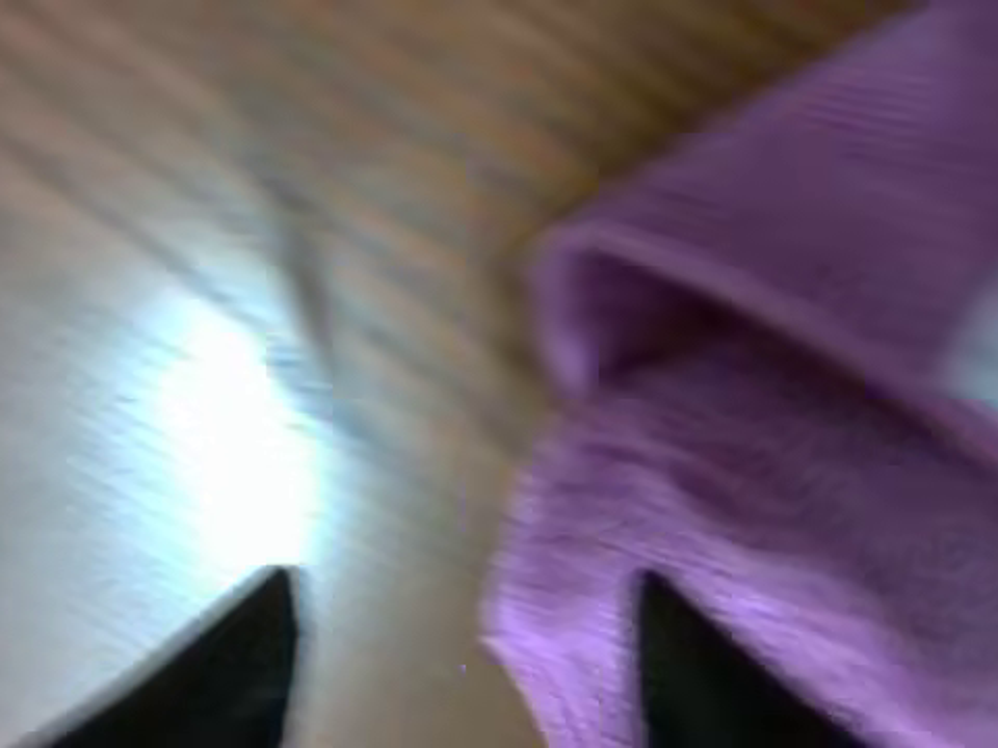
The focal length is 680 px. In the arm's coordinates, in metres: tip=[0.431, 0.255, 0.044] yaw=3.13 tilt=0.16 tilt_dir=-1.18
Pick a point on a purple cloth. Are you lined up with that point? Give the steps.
Purple cloth: pixel (768, 464)
Going straight down, the gripper lands at: (476, 462)
Gap right in the picture ≈ 0.049 m
Gap up in the picture ≈ 0.017 m
Picture right, in the arm's axes = (cos(yaw), sin(yaw)) = (cos(3.13), sin(3.13)) = (-1.000, 0.012)
Picture up, in the arm's axes = (-sin(yaw), cos(yaw)) = (-0.012, -1.000)
Move = gap right × picture right + gap up × picture up = 0.049 × (-1.000, 0.012) + 0.017 × (-0.012, -1.000) = (-0.049, -0.016) m
Target = tip + move = (0.431, 0.255) + (-0.049, -0.016) = (0.382, 0.239) m
Distance to move = √((-0.049)² + (-0.016)²) = 0.052 m
Lined up (within 0.02 m)? 0.052 ≥ 0.02, so no
